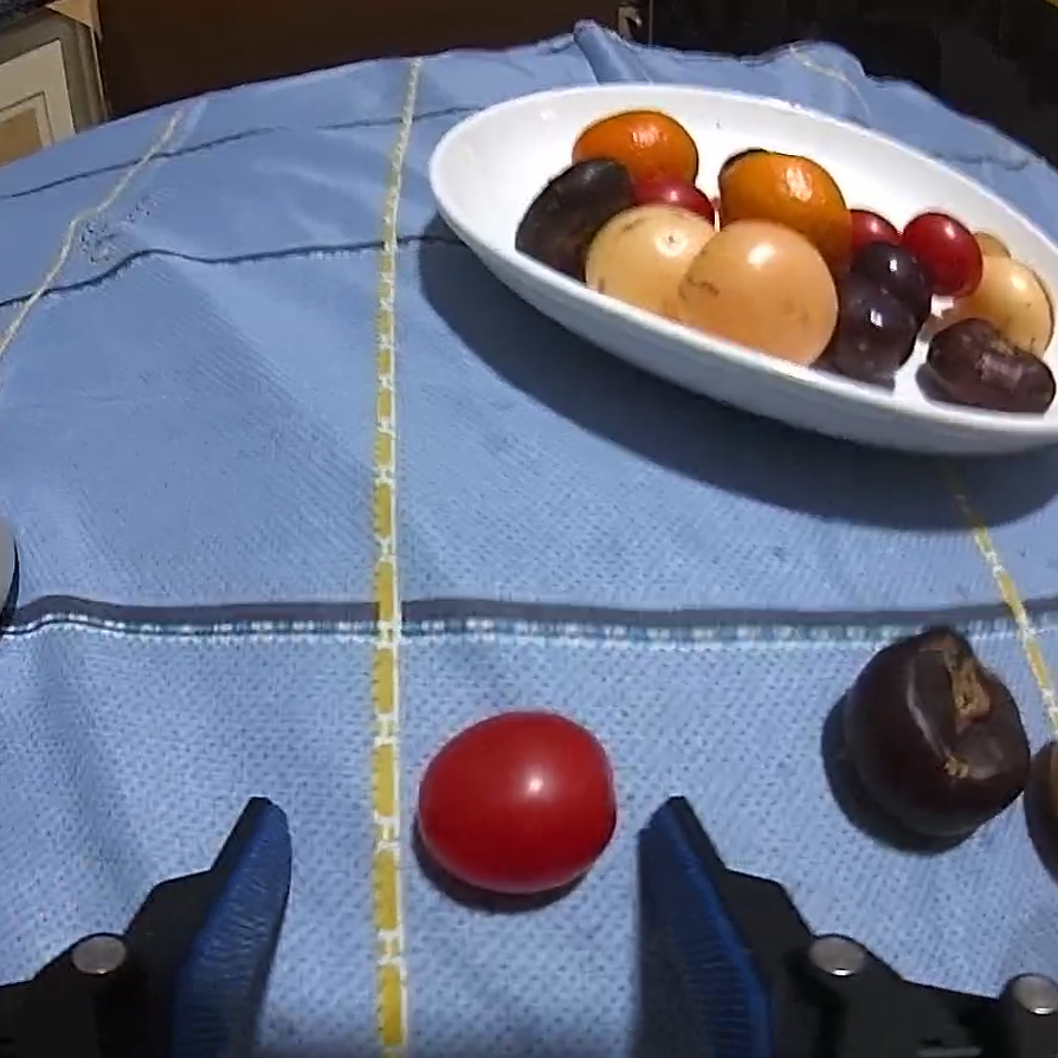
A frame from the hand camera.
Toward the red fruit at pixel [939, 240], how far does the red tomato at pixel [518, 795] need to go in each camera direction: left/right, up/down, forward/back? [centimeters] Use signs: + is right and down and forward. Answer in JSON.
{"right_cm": 14.2, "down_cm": -14.9, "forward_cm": 6.2}
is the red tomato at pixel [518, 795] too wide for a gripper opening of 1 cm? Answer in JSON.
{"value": true}
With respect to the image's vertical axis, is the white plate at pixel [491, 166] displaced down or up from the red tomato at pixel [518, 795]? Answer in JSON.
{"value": "up"}
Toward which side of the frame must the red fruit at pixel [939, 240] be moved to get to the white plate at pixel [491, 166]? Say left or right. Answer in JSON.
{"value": "left"}
